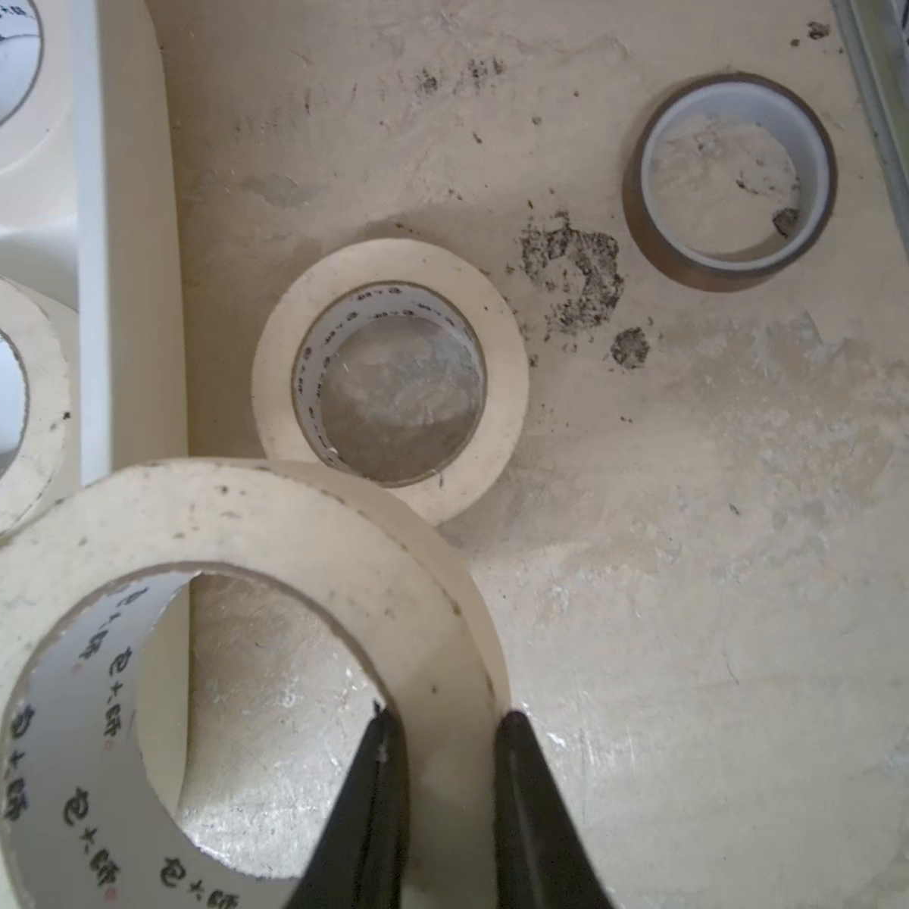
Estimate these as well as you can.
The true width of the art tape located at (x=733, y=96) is 9.1 cm.
